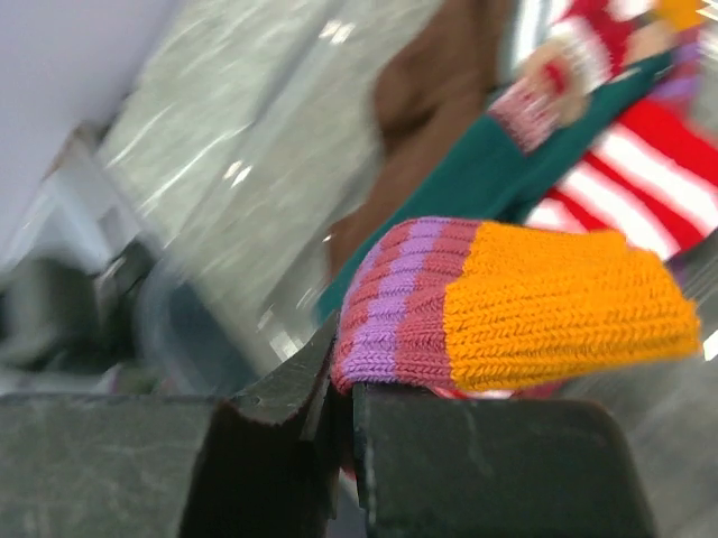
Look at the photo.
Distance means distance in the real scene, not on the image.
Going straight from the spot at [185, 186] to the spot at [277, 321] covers 17.6 cm.
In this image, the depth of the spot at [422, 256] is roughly 10.6 cm.
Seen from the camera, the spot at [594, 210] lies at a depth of 22.8 cm.
